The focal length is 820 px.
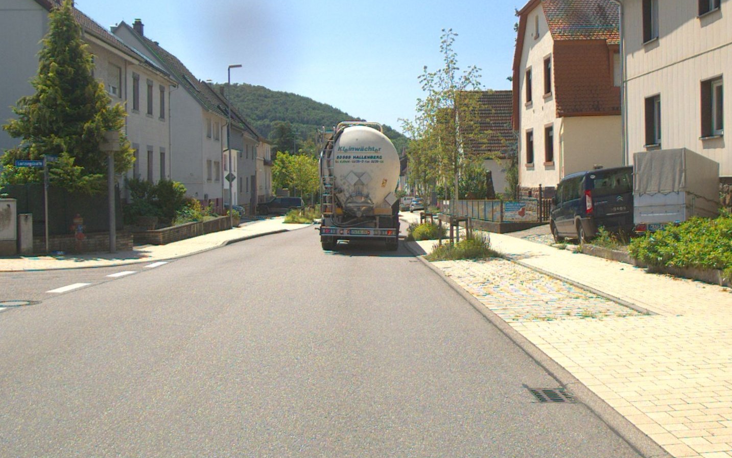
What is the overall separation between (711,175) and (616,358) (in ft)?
39.1

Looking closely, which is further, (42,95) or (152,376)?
(42,95)

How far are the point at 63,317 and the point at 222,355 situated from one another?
354 cm

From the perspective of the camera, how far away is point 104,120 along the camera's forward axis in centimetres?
2327

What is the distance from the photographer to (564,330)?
949 centimetres

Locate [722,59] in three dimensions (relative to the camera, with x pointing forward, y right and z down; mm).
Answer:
(18615, 8192, -3717)

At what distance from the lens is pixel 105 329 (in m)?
9.82

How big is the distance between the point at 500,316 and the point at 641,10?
15872 millimetres

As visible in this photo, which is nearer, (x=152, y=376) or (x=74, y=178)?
(x=152, y=376)

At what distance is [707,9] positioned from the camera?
64.3 feet

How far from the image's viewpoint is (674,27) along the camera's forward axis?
21187 millimetres

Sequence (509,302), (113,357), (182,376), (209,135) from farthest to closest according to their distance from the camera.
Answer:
1. (209,135)
2. (509,302)
3. (113,357)
4. (182,376)

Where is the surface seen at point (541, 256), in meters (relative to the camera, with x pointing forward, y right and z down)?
(20.08, 4.29, 0.64)

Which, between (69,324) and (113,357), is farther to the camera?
(69,324)

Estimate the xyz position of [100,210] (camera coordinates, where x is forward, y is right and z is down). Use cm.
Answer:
(2361, -751, -51)

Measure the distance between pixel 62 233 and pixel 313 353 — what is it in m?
16.1

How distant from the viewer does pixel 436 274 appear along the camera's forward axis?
1723 centimetres

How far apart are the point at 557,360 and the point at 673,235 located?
8.19m

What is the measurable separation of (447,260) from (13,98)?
16084 mm

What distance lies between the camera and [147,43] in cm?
5651

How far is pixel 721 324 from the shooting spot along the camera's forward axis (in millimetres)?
9154

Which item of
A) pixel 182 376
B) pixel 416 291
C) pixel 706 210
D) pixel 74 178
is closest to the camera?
pixel 182 376

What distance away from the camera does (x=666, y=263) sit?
15012mm
